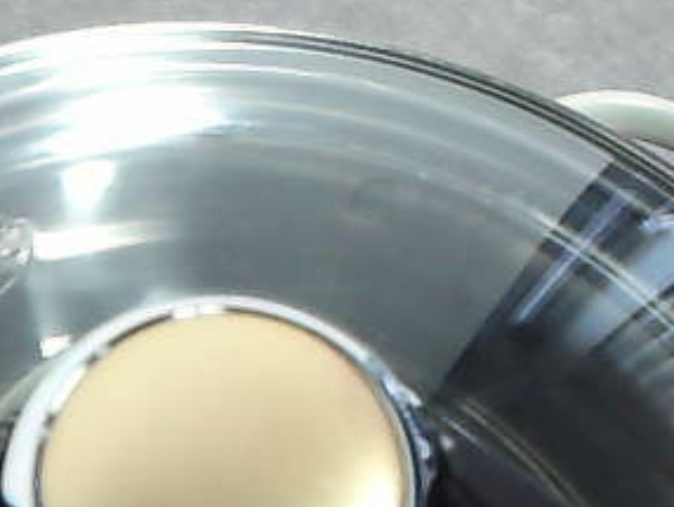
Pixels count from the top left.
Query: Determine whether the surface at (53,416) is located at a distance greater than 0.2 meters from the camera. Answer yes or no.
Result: no
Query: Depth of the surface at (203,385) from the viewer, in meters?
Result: approx. 0.106 meters
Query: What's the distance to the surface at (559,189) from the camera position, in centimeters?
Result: approx. 19.5 centimeters
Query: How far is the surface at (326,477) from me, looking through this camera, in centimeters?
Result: approx. 10.2 centimeters
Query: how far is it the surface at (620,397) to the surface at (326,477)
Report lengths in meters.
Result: approx. 0.108 meters
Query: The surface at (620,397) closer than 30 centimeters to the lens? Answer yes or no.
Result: yes
